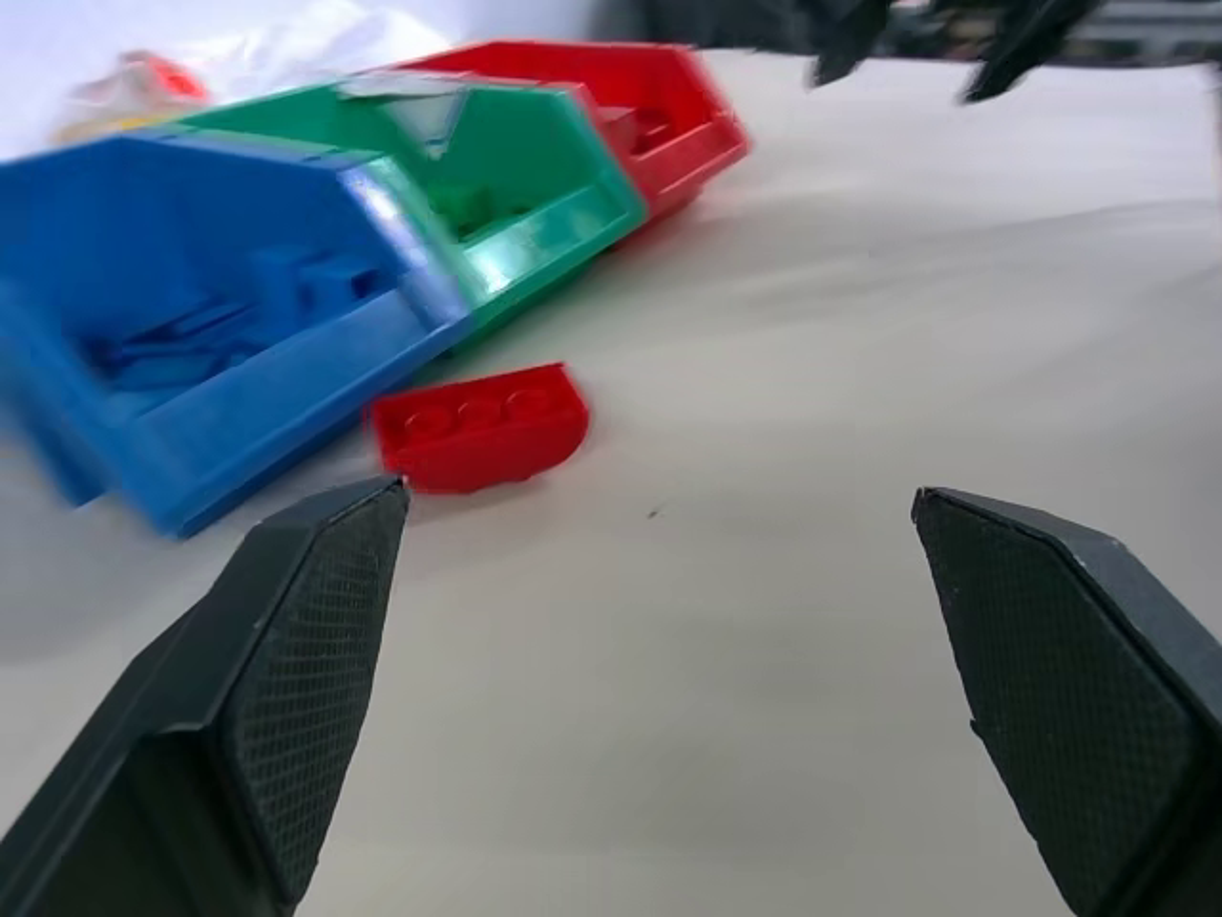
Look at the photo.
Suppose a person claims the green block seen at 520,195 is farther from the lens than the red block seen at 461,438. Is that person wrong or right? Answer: right
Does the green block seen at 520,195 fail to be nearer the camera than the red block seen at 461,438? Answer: yes
